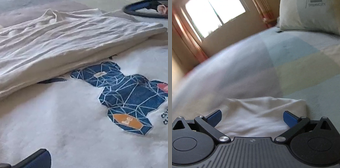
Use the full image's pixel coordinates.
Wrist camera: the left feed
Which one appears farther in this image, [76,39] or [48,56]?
[76,39]

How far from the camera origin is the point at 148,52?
34.3 centimetres

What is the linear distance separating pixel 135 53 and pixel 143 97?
11.3 cm

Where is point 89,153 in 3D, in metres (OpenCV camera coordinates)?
(0.003, 0.056, 0.177)

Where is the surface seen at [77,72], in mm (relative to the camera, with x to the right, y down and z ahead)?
(-8, -14, 278)

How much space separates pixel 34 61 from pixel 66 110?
8.2 centimetres

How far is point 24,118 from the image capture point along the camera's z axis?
207mm

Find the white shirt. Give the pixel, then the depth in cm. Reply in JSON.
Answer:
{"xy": [72, 136], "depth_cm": 19.1}

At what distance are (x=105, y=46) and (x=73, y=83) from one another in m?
0.098

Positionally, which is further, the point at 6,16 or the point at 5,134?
the point at 6,16

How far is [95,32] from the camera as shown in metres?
0.375

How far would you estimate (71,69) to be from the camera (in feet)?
0.925

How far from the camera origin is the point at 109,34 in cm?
37.3

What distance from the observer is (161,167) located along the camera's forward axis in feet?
0.540

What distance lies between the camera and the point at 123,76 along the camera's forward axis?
0.275m

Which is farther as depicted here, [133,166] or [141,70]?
[141,70]

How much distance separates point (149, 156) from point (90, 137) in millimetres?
54

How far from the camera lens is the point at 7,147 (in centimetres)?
17.6
